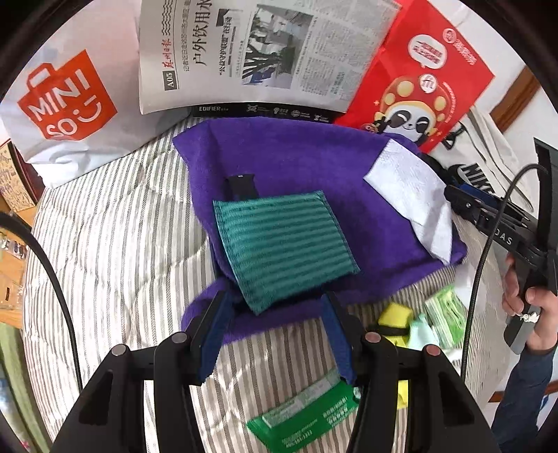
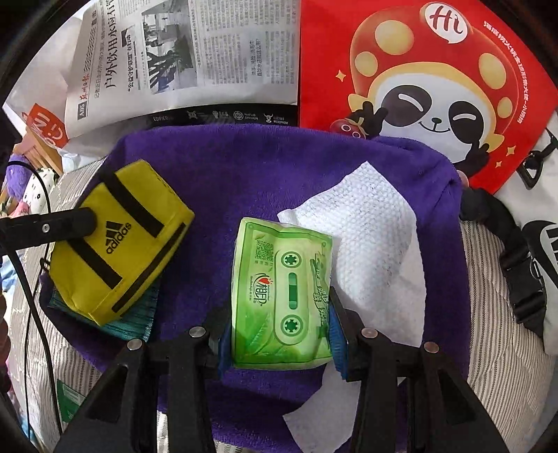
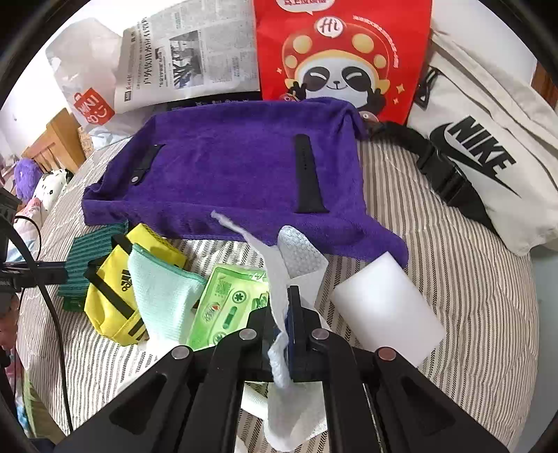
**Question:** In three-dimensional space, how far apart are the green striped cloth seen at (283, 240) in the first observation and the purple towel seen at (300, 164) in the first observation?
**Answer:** 11.9 centimeters

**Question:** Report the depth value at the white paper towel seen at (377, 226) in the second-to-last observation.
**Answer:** 11.3 centimeters

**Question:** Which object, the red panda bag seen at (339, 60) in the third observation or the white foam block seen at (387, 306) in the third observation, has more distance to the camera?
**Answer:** The red panda bag

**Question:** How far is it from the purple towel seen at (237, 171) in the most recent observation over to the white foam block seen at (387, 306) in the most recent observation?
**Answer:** 20.2 centimeters

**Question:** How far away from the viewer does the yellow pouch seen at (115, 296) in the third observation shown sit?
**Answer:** 13.6 centimeters

